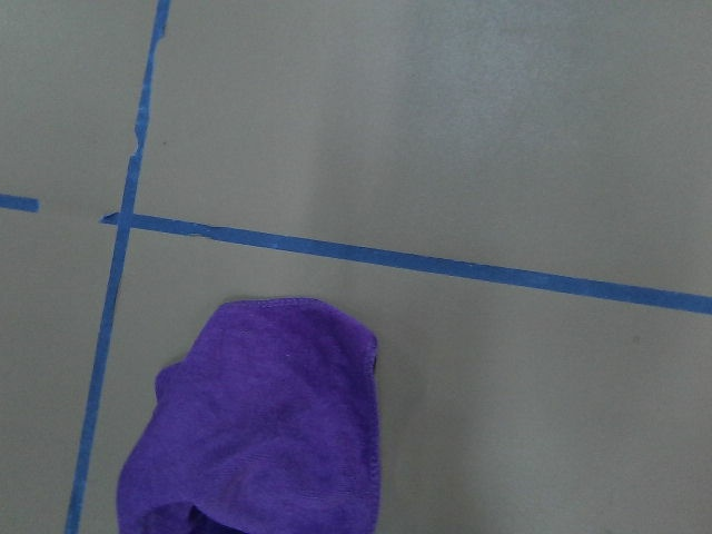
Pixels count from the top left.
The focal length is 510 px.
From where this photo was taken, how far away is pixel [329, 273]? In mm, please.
336 mm
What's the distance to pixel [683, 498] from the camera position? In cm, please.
29.1 cm
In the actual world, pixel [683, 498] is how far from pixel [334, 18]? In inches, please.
14.3 in
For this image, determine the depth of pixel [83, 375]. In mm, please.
363 mm
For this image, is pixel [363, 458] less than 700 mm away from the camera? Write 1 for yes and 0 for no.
1
